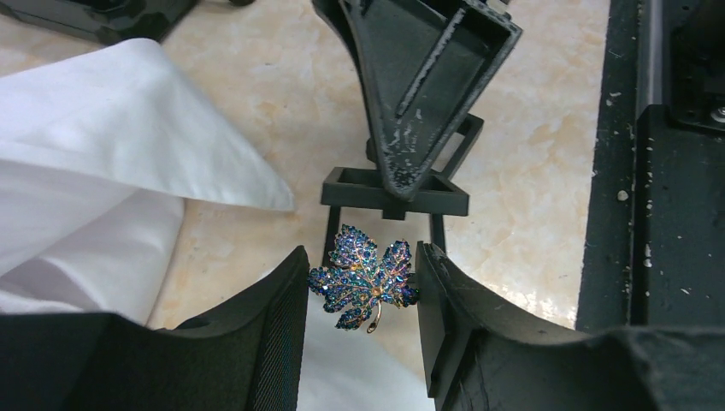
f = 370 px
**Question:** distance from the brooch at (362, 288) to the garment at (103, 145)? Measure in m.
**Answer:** approximately 0.143 metres

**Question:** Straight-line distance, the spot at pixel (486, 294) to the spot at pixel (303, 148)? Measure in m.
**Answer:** approximately 0.239 metres

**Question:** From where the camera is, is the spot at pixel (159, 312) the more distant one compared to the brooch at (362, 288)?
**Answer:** yep

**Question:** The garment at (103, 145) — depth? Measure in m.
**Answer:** approximately 0.175 metres

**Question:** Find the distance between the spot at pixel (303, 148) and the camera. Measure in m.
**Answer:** approximately 0.310 metres

